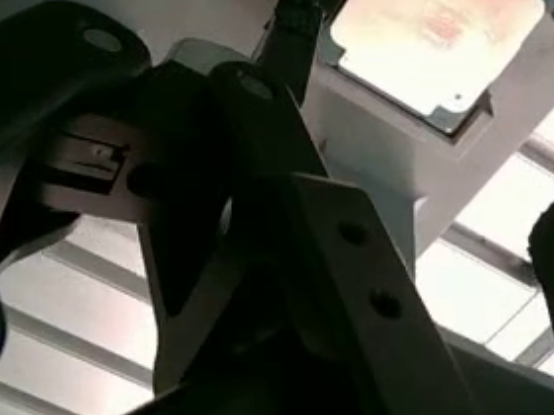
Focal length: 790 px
### Point 293,74 further away than point 367,261?
Yes

### Judging from the image, how far is point 345,244 from point 367,261 (m)? Answer in a sentence.
That's roughly 0.003 meters.

### What's the depth of point 410,228 in this frame (m)? Tell me briefly.
Roughly 0.229 meters.

### What depth does the camera see point 28,105 at (m)? Answer in a sentence.
I'd estimate 0.091 meters.

### does the camera sit more than 0.2 meters from point 345,244
No

